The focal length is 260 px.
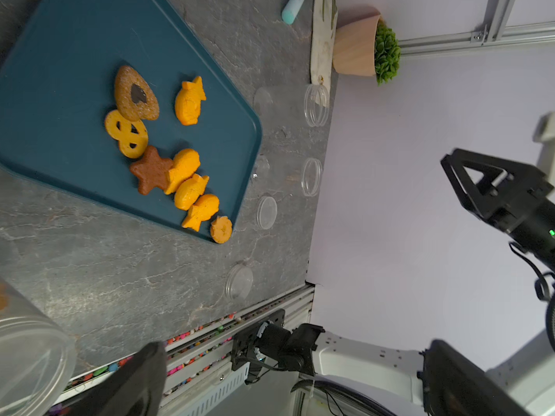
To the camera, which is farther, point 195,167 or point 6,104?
point 195,167

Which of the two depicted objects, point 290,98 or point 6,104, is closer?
point 6,104

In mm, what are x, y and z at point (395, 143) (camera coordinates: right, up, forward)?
(349, 178, 762)

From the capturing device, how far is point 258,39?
44.8cm

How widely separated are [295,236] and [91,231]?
0.476m

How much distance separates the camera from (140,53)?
0.284 m

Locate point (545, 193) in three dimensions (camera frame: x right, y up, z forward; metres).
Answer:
(0.264, 0.013, 0.245)

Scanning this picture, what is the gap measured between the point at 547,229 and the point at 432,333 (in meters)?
0.555

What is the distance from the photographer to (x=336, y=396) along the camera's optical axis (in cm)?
80.5

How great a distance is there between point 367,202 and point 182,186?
608 millimetres

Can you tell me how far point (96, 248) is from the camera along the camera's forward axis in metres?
0.279

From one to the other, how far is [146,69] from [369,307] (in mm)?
777

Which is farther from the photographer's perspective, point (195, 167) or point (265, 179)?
point (265, 179)

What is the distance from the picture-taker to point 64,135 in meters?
0.241

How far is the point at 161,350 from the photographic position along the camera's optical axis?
9.8 cm

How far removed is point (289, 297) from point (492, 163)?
0.552 metres

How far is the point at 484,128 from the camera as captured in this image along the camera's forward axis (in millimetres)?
655

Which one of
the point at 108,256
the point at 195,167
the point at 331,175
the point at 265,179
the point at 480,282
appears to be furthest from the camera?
the point at 331,175

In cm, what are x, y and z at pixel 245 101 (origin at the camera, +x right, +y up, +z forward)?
(-5.0, 15.9, 42.2)

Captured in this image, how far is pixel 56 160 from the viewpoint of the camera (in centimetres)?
23.8

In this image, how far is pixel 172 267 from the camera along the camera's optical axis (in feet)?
1.199

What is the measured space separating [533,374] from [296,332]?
1.163 feet

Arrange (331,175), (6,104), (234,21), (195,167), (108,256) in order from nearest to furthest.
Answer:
(6,104), (108,256), (195,167), (234,21), (331,175)
